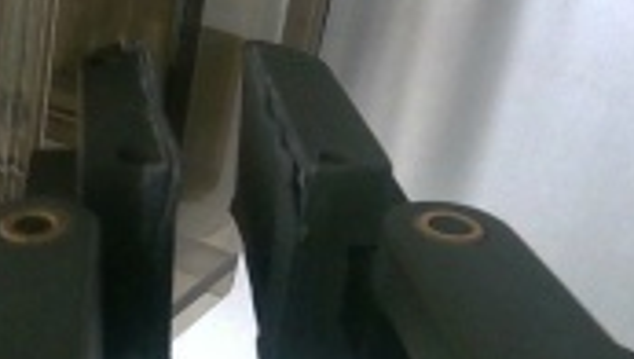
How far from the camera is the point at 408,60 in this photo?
7.09 inches

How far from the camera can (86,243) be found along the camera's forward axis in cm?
7.5

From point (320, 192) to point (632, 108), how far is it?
103 mm

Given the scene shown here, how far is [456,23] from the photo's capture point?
0.575 feet

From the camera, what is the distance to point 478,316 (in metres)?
0.07

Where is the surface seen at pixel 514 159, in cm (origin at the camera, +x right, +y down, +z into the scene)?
(4.0, -0.4, 17.9)

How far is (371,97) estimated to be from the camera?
18.5 centimetres

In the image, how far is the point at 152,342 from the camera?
0.291 ft

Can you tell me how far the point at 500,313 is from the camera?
7.2 centimetres

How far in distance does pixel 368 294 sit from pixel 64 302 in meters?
0.03

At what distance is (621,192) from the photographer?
17.4 centimetres

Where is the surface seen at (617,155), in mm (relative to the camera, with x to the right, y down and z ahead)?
(57, -5, 172)

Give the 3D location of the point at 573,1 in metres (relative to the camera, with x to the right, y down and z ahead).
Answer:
(0.048, -0.034, 0.167)

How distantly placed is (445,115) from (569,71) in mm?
25

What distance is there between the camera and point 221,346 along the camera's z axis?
215 mm
